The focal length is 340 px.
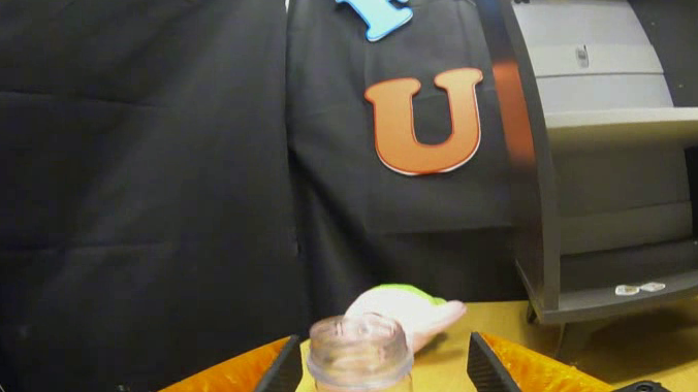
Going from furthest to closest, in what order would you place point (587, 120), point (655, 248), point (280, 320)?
1. point (280, 320)
2. point (655, 248)
3. point (587, 120)

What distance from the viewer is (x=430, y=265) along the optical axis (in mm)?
694

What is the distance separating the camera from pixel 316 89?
88.1 cm

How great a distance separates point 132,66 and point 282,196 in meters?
0.546

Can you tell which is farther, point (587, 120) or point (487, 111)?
point (487, 111)

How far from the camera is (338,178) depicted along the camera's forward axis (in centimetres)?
81.8

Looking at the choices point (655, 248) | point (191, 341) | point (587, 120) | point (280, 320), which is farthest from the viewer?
point (280, 320)

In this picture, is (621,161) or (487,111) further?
(487,111)

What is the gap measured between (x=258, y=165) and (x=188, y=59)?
37.0cm

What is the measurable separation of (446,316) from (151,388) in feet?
2.347

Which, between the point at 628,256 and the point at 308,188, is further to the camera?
the point at 308,188

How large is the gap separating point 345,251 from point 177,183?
17.47 inches

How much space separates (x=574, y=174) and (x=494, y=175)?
21.4cm

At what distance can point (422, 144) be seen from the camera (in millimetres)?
724

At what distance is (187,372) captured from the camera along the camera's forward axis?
0.617m

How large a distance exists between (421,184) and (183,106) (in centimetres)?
60.0

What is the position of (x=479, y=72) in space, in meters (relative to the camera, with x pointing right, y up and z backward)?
(0.294, 0.327, -0.671)

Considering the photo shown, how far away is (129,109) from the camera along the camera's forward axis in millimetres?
604

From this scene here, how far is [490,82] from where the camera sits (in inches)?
26.00

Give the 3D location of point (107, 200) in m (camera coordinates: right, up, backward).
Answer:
(-0.519, -0.011, -0.569)

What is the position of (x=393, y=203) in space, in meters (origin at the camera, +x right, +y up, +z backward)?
(0.102, -0.020, -0.744)

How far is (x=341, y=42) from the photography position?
0.869 m

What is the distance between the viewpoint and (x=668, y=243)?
32.4 centimetres
